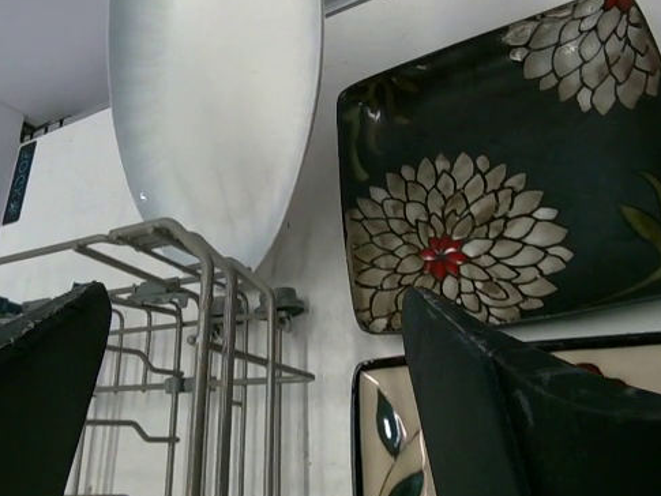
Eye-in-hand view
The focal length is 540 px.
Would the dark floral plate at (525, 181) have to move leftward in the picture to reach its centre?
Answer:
yes
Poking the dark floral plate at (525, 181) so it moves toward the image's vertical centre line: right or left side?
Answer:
right
